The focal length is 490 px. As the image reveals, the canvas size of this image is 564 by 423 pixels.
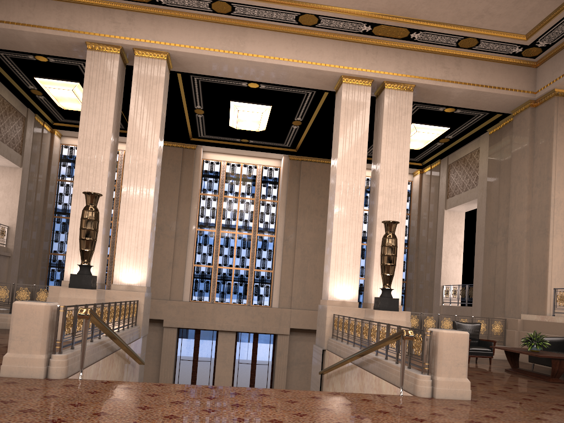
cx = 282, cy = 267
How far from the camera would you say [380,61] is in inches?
447

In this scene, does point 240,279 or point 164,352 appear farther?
point 240,279

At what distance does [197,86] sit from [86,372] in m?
9.18

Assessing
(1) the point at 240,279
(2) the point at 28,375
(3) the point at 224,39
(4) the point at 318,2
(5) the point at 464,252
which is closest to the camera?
(2) the point at 28,375

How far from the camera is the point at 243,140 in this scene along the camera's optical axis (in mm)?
17120

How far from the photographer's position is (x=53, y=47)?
11.0m

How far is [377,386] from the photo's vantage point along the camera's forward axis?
712 cm

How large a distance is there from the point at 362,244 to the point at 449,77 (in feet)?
26.8

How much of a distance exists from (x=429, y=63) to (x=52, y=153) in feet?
41.8

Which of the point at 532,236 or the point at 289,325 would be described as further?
the point at 289,325

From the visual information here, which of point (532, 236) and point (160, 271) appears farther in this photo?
point (160, 271)

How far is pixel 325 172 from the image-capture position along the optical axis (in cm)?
1813

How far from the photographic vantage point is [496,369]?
362 inches

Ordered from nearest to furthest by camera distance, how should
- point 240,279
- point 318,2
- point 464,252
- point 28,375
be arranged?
point 28,375
point 318,2
point 240,279
point 464,252

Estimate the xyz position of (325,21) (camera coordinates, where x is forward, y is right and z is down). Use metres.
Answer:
(10.76, 0.97, -5.44)

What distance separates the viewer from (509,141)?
1297cm

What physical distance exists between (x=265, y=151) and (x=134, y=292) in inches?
363

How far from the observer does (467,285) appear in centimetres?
1484

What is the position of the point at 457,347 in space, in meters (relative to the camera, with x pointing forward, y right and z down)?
(5.84, 2.11, 0.96)

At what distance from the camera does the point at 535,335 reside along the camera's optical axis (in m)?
8.51

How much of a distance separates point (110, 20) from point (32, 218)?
796cm

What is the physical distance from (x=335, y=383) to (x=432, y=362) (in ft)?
12.7

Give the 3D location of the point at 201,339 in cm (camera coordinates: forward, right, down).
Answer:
(1738, -289, 259)
